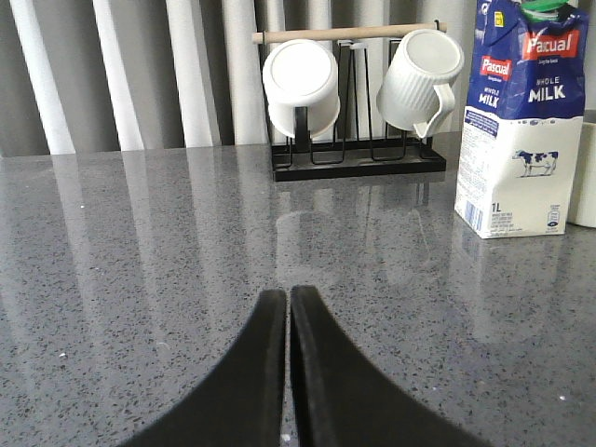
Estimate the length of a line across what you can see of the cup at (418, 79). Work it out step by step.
Actual span ~ 8.1 cm
Endpoints: (390, 67), (453, 94)
Span in the image = sqrt((453 - 390)**2 + (94 - 67)**2) = 69 px
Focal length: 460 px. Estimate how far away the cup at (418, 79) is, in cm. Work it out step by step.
Distance from the camera = focal length * actual span / span in the image = 460 * 8.1 / 69 = 54.0 cm
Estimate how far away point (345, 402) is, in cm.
6.7
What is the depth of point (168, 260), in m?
0.406
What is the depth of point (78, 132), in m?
0.753
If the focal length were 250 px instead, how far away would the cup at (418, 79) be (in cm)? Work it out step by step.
Distance from the camera = focal length * actual span / span in the image = 250 * 8.1 / 69 = 29.3 cm
